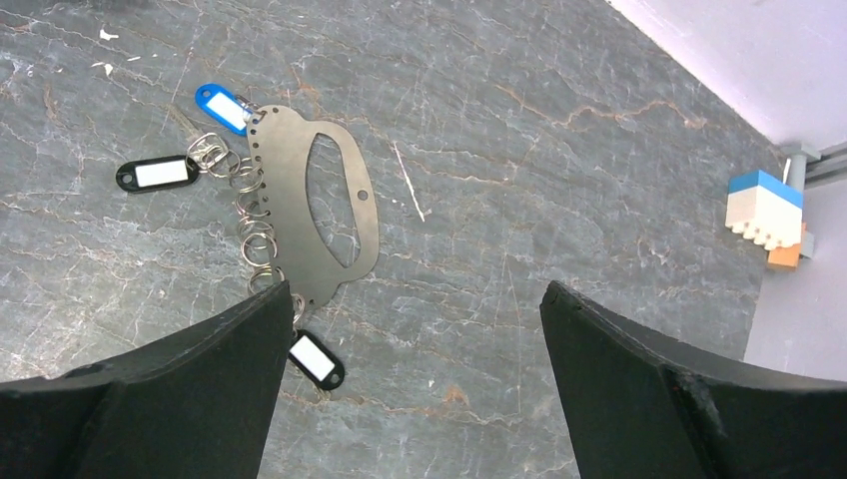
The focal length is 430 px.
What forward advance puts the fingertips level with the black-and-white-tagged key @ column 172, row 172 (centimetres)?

13.4

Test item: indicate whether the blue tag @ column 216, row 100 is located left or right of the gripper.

left

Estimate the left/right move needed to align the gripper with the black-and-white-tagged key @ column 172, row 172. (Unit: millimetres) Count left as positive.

164

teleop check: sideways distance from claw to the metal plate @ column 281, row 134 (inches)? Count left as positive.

4.0

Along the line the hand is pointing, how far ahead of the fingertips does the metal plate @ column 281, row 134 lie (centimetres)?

17.8

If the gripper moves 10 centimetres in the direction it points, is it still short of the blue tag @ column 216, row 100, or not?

Yes.

